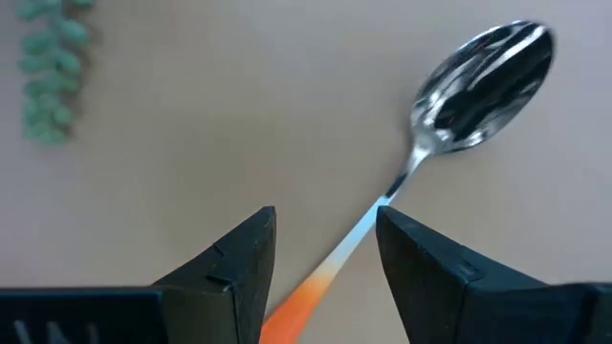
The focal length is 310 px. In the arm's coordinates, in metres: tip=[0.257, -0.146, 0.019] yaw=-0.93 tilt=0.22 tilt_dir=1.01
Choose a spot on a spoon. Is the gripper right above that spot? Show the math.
Spoon: at (478, 91)
Where the gripper would land: (333, 202)
Offset right in the picture ≈ 0.055 m
Offset up in the picture ≈ 0.047 m
Picture right, in the arm's axes = (cos(yaw), sin(yaw)) = (cos(-0.93), sin(-0.93)) = (0.598, -0.802)
Picture up, in the arm's axes = (-sin(yaw), cos(yaw)) = (0.802, 0.598)
Move = offset right * picture right + offset up * picture up = 0.055 * (0.598, -0.802) + 0.047 * (0.802, 0.598) = (0.071, -0.016) m
Target = tip + move = (0.257, -0.146) + (0.071, -0.016) = (0.328, -0.162) m
Distance to move = sqrt(0.071^2 + (-0.016)^2) = 0.073 m
Lined up (within 0.02 m)? 0.073 >= 0.02, so no
